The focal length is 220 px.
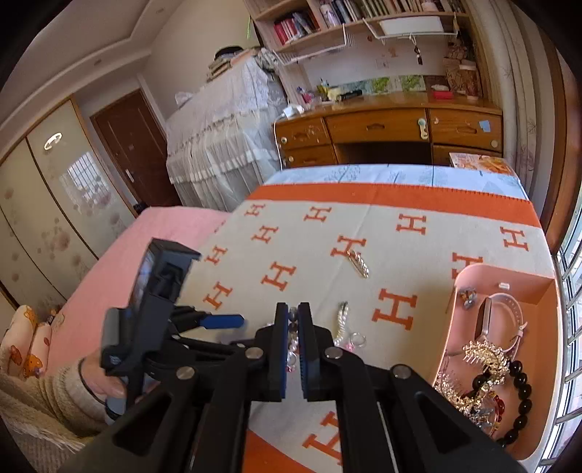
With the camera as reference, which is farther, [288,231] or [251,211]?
[251,211]

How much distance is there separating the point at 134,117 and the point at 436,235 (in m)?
3.735

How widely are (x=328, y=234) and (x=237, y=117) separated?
1.237 m

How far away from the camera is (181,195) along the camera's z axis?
7.284 feet

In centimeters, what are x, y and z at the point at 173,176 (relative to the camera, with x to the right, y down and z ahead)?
(-128.6, -81.0, 208.0)

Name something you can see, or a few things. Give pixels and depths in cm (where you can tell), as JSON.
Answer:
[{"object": "tray", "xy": [469, 328], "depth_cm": 16.2}, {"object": "pink sheet", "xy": [120, 255], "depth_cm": 117.7}, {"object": "watch", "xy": [502, 317]}]

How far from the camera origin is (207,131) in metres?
1.419

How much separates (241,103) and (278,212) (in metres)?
1.135

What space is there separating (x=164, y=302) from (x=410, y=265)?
26.8 centimetres

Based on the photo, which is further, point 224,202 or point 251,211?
point 224,202

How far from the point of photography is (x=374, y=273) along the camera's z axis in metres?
0.267

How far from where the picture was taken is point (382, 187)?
398 millimetres

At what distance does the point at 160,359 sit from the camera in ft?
0.440

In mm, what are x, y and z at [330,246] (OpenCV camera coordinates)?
(59, -7, 332)

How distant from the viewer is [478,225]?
243 mm

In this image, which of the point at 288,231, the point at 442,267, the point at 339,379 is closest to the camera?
the point at 339,379

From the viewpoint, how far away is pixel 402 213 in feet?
1.066

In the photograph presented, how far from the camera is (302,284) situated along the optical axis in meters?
0.299
